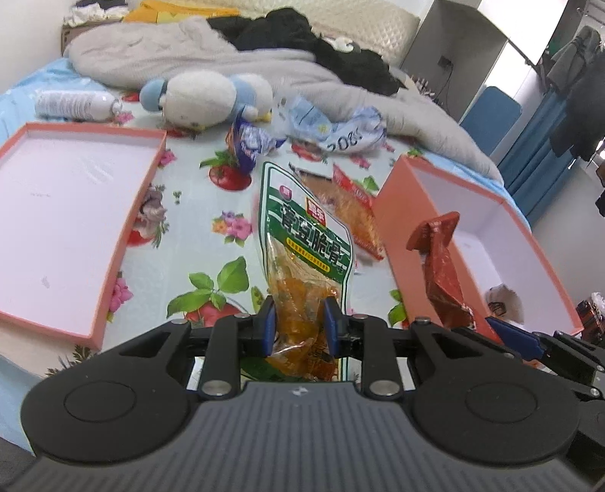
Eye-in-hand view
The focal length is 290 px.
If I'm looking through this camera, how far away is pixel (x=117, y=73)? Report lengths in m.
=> About 0.475 meters from the camera.
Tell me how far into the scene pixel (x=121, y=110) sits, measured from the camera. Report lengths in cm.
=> Around 44.7 centimeters.
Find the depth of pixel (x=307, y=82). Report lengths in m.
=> That's 0.621 meters.
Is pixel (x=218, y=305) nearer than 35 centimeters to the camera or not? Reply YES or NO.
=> YES
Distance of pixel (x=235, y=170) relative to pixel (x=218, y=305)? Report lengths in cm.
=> Looks like 23.6 centimeters.
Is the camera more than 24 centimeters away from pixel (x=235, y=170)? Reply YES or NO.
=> YES
